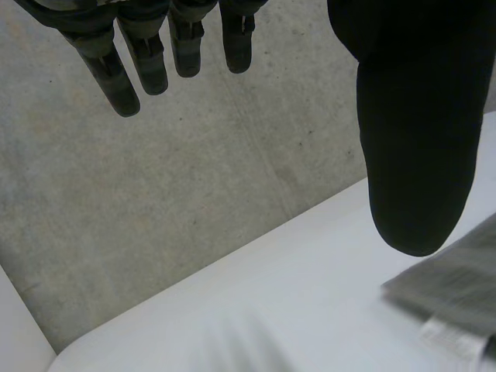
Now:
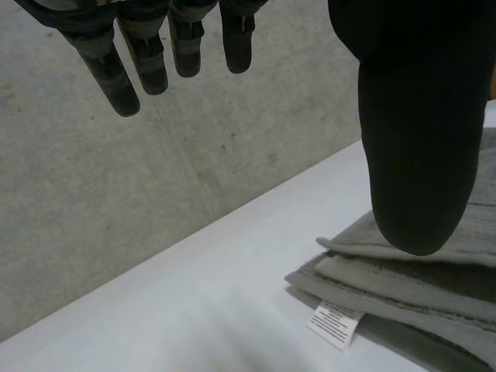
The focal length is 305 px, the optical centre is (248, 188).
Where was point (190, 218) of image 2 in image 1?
[268, 215]
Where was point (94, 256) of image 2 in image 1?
[182, 249]
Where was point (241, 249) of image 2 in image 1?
[332, 248]
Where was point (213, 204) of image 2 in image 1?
[291, 201]
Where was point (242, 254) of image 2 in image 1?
[334, 252]
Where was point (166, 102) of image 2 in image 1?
[246, 101]
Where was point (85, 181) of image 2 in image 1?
[174, 178]
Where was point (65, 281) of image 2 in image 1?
[157, 271]
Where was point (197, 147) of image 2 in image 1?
[275, 145]
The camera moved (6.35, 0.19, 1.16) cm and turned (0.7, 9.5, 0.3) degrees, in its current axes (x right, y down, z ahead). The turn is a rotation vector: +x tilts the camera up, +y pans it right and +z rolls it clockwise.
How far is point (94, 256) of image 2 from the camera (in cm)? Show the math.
Match in image 1: (182, 249)
Lens distortion: small
Corrected for the turn = (182, 249) rotated by (-0.7, -9.5, -0.3) degrees = (127, 257)
Disparity in x = 127 - 94 = 33 px
Pixels from centre = 127 - 248 = -121 px
Depth = (focal length × move right - pixels from centre × move ahead) / disparity = (305 × 6.35 - (-121) × 1.16) / 33 = (1936.75 - (-140.36)) / 33 = 2077.11 / 33 = 62.9 cm
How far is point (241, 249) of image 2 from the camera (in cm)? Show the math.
Match in image 1: (332, 248)
Lens distortion: small
Corrected for the turn = (332, 248) rotated by (-0.7, -9.5, -0.3) degrees = (280, 250)
Disparity in x = 280 - 241 = 39 px
Pixels from centre = 280 - 248 = 32 px
Depth = (focal length × move right - pixels from centre × move ahead) / disparity = (305 × 6.35 - 32 × 1.16) / 39 = (1936.75 - 37.12) / 39 = 1899.63 / 39 = 48.7 cm
